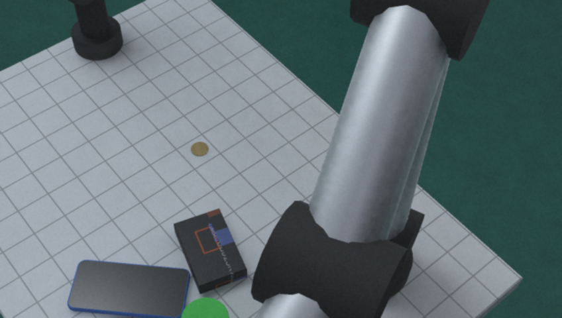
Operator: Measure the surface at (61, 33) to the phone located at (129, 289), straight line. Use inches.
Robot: 58.6 inches
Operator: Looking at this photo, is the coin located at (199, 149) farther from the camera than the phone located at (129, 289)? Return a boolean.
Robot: true
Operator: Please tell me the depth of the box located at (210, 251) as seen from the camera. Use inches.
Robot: 37.5 inches
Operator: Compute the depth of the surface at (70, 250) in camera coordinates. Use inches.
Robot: 38.3 inches
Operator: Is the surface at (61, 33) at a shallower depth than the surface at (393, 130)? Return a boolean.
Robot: false
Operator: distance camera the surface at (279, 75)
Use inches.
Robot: 46.1 inches
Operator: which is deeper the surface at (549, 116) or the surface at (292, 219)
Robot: the surface at (549, 116)
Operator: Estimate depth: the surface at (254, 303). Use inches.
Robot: 36.8 inches
